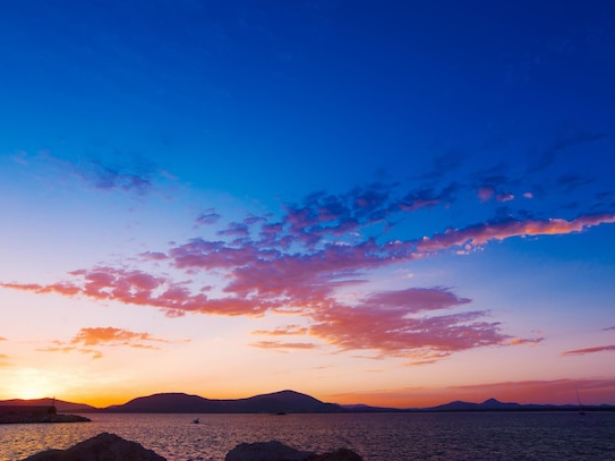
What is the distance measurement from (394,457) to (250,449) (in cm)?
3572

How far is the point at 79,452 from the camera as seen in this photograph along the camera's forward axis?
29.8 metres

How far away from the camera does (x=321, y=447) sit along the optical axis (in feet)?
262

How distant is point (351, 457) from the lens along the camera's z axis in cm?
2725

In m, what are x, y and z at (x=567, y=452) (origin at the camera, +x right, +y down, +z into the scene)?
(38.15, 32.35, 69.74)

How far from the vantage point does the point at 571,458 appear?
206ft

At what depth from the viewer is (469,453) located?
6749 centimetres

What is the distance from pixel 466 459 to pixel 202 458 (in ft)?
114

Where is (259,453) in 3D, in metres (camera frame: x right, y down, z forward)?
(-3.45, 15.95, 33.56)

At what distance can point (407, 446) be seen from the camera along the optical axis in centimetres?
7920

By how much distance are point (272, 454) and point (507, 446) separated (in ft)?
204

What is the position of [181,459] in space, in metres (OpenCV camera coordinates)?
(-16.83, 30.33, 61.96)

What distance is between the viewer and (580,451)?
71254 millimetres

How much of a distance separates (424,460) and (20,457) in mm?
55542

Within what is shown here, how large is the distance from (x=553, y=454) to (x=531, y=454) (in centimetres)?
305

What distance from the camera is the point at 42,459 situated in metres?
28.9

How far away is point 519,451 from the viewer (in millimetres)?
71815

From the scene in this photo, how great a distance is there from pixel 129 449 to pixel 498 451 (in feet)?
197
